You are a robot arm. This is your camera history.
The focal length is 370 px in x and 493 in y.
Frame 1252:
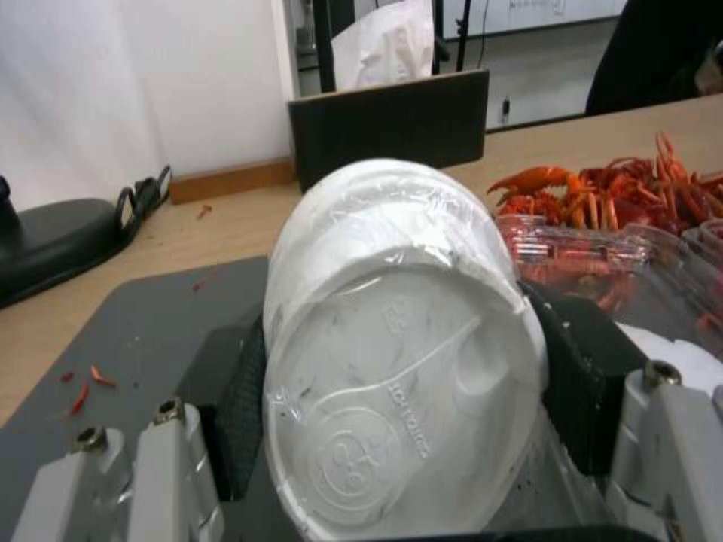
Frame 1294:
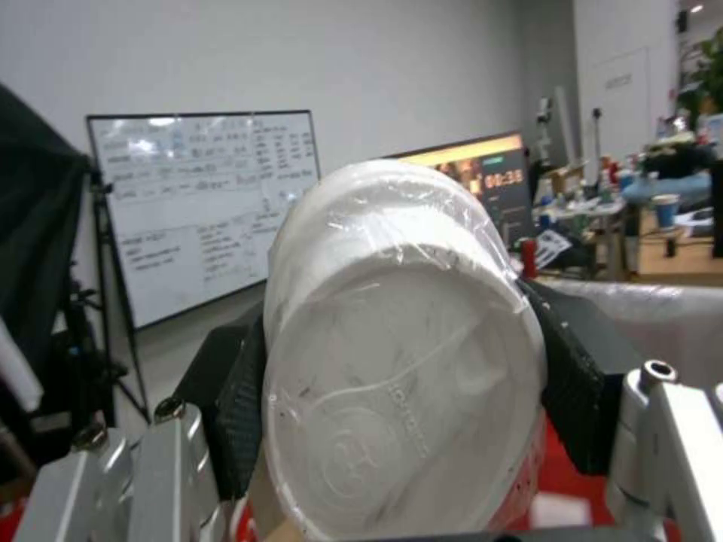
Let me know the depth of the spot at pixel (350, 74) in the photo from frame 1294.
Approx. 311 centimeters
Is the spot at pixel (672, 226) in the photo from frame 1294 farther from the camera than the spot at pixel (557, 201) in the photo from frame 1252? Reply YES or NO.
YES
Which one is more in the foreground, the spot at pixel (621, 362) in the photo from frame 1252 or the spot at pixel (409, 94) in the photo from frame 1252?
The spot at pixel (621, 362) in the photo from frame 1252
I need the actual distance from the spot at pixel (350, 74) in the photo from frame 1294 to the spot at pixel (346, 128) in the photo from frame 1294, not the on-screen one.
Approx. 36 centimeters
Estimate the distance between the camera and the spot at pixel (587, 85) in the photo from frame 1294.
Approx. 463 centimeters
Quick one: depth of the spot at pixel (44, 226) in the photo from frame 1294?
Approx. 91 centimeters
